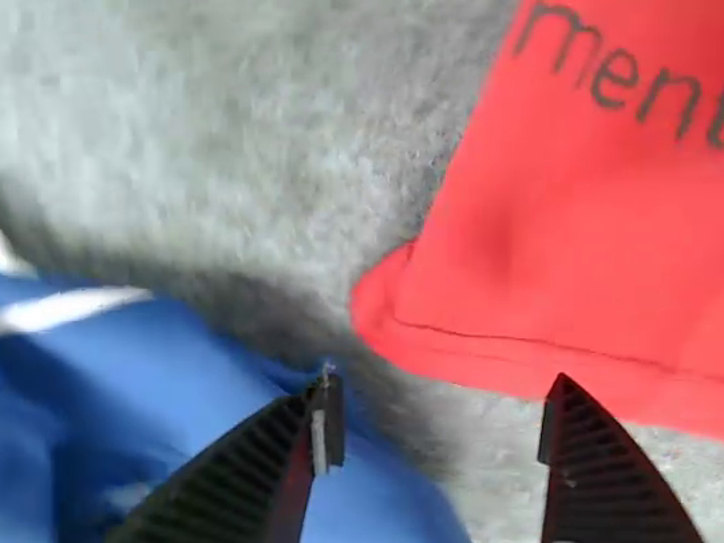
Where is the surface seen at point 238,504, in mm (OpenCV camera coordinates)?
(-18, 35, 90)

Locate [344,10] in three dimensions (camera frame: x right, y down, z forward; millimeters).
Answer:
(-4, -63, 149)

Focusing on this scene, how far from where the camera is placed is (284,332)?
184 mm

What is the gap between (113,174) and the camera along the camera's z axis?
167mm

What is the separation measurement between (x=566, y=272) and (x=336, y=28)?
9.1 cm

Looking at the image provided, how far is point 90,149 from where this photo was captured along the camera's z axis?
0.539ft

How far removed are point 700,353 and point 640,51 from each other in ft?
0.303

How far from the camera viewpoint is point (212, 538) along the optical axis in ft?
0.275

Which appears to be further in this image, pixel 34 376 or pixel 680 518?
pixel 34 376

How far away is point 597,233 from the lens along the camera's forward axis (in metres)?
0.169

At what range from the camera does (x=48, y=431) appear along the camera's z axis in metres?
0.174

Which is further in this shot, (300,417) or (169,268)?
(169,268)

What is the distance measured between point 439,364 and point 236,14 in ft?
0.366

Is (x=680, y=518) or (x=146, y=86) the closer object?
(x=680, y=518)

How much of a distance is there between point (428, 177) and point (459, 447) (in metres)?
0.093

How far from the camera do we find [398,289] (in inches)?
6.92

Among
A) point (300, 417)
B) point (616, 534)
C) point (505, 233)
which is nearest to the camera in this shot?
point (616, 534)

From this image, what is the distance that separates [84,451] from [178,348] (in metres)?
0.046

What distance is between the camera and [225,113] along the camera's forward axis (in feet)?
0.524

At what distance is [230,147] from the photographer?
163 millimetres

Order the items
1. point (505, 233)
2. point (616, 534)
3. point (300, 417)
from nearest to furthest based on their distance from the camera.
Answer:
point (616, 534) < point (300, 417) < point (505, 233)

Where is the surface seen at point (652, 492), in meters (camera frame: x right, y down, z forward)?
(0.044, 0.033, 0.091)

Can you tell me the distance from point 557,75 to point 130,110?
0.359ft
